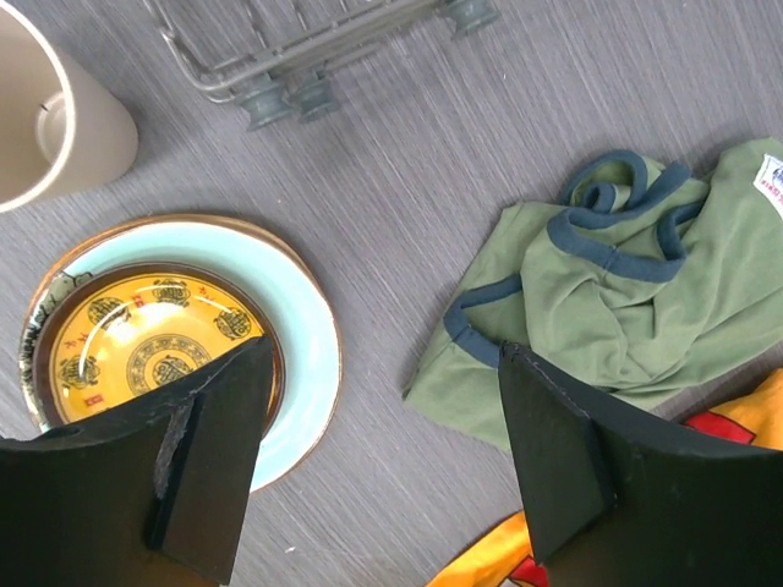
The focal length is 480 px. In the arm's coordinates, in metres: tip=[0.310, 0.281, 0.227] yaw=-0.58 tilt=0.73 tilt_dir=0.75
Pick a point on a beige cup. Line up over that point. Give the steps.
Beige cup: at (69, 140)
Where the gripper would land: (330, 270)
Error right in the image ≈ -0.113 m
Error up in the image ≈ 0.071 m
Image right, in the arm's axes = (cos(yaw), sin(yaw)) = (cos(-0.58), sin(-0.58)) = (0.836, -0.548)
Image up, in the arm's axes = (-sin(yaw), cos(yaw)) = (0.548, 0.836)
Move = error right · image right + error up · image up = -0.113 · (0.836, -0.548) + 0.071 · (0.548, 0.836) = (-0.056, 0.121) m
New position = tip + move = (0.310, 0.281) + (-0.056, 0.121) = (0.254, 0.402) m
Length of the move = √((-0.056)² + 0.121²) = 0.133 m
Lined up already (within 0.02 m)? 0.133 ≥ 0.02, so no
